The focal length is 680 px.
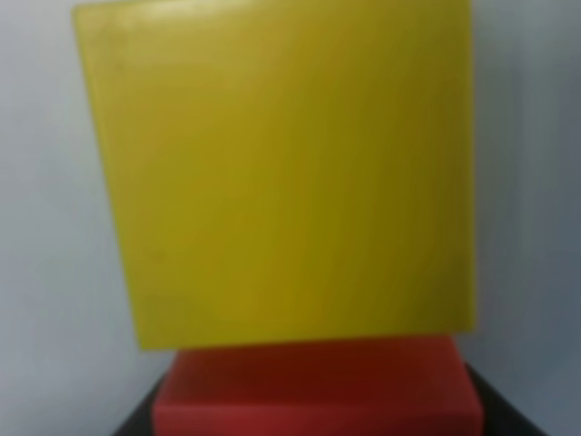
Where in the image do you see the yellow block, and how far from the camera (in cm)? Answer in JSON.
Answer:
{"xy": [278, 162], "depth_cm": 7.7}

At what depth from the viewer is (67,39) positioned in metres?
0.108

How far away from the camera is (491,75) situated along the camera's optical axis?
107 mm

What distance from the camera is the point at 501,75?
0.106 m

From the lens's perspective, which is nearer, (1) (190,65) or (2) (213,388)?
(1) (190,65)

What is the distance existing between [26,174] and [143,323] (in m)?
0.045

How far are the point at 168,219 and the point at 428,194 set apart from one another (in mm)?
30

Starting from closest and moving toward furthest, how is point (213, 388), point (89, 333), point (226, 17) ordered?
point (226, 17), point (213, 388), point (89, 333)

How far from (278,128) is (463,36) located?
0.022 metres

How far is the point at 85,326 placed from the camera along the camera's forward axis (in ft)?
0.397

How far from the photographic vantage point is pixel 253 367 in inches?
3.94

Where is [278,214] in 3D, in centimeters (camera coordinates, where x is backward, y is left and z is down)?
(-7.8, 0.1, 0.0)

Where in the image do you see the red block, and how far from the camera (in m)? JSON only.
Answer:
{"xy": [318, 417], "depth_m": 0.093}

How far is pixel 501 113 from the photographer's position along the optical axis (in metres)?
0.108

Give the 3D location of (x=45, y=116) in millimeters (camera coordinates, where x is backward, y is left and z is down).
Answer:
(-110, 39, -16)

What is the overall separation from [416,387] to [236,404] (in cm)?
2.5

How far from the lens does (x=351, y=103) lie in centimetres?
7.4

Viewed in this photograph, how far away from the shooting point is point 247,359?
0.334 ft

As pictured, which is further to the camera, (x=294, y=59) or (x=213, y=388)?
(x=213, y=388)
